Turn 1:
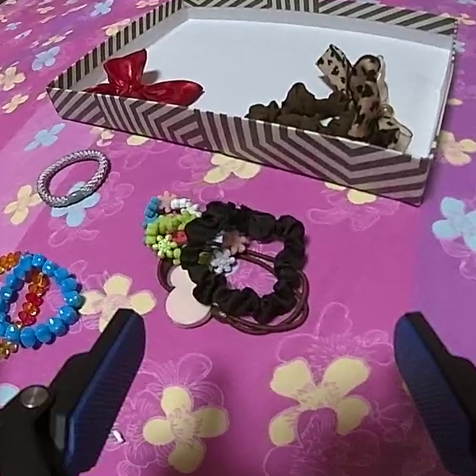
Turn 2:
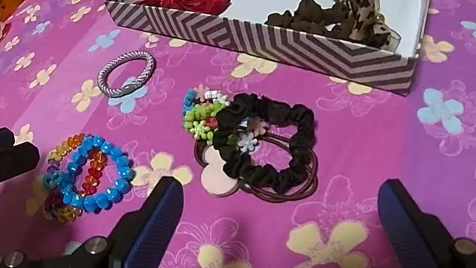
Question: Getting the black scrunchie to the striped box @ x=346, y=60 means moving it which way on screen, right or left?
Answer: right

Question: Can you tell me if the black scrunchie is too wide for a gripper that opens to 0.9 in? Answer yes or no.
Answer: yes

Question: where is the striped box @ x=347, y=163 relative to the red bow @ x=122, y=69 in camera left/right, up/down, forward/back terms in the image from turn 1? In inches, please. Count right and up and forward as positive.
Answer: [+7.0, -4.1, -4.5]

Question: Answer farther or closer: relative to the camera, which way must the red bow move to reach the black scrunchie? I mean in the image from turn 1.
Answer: closer

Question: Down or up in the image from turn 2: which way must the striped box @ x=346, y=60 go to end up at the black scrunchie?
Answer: down

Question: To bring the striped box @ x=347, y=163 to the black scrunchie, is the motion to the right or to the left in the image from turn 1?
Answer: left

